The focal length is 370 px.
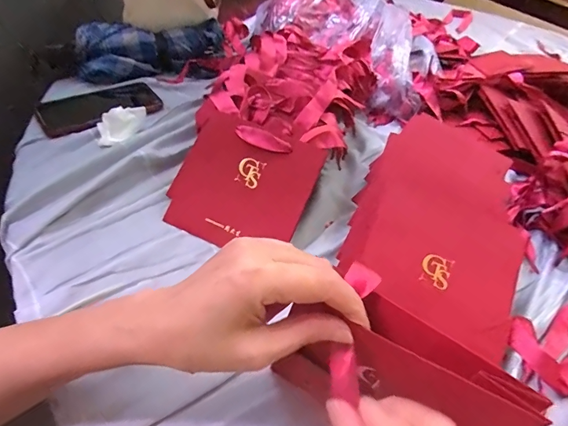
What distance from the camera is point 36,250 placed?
0.349 meters

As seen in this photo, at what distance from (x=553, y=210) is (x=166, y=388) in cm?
45.8

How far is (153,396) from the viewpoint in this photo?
0.285 meters

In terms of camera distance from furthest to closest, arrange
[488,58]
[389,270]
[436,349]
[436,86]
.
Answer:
[488,58] > [436,86] > [389,270] > [436,349]

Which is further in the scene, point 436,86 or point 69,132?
point 436,86

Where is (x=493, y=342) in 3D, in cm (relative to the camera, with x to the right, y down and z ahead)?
(18.4, 11.5, 33.6)

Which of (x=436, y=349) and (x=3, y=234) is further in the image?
(x=3, y=234)

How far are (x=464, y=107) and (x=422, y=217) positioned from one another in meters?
0.321

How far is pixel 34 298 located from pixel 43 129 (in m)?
0.250

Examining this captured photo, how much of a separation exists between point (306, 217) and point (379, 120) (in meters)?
0.271

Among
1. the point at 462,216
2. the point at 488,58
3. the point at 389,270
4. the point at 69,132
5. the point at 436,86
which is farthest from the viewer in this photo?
the point at 488,58

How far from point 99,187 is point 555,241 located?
21.31 inches

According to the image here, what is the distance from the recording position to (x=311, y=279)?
7.34 inches

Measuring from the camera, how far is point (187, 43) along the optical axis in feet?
2.020

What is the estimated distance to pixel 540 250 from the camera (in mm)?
463

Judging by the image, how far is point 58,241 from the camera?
36.0 cm

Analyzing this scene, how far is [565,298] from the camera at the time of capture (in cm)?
40.6

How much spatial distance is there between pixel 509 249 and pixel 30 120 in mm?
588

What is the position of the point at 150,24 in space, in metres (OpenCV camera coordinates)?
(-0.225, -0.317, 0.603)

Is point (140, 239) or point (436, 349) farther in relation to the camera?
point (140, 239)

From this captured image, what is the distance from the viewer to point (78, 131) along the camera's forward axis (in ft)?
1.582

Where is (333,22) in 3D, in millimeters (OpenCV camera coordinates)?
(92, -360, 699)

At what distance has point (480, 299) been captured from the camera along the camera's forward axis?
0.350 metres
